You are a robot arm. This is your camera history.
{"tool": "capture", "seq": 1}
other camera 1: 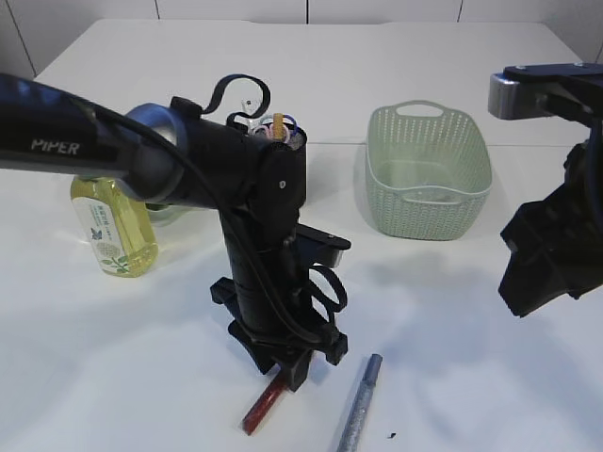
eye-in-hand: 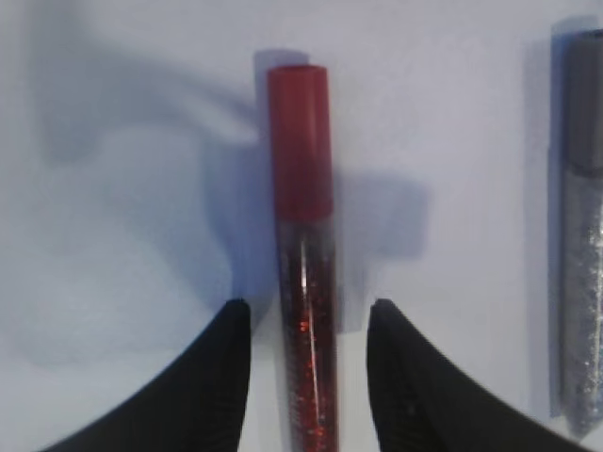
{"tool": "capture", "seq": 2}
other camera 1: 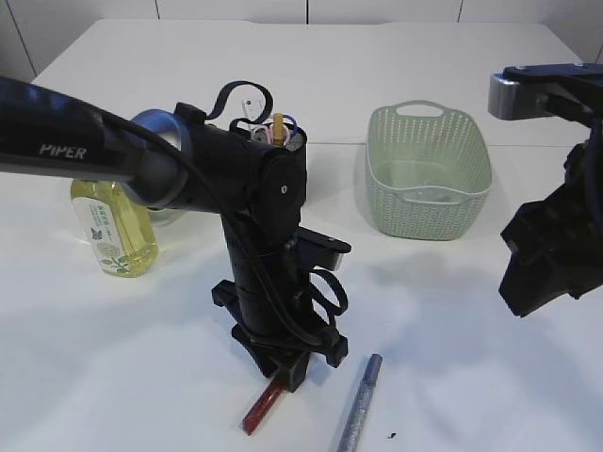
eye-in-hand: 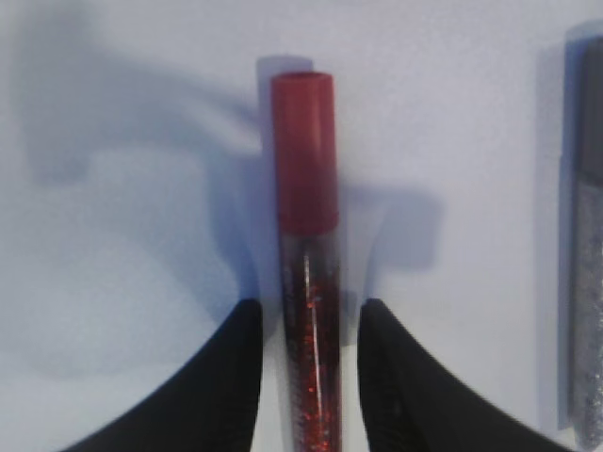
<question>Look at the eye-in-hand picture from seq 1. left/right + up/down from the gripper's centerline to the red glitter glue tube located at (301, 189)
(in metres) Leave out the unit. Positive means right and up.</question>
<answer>[-0.002, 0.041]</answer>
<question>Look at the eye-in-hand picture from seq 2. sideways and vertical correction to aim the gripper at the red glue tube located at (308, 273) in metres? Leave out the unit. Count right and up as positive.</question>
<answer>[-0.001, 0.023]</answer>
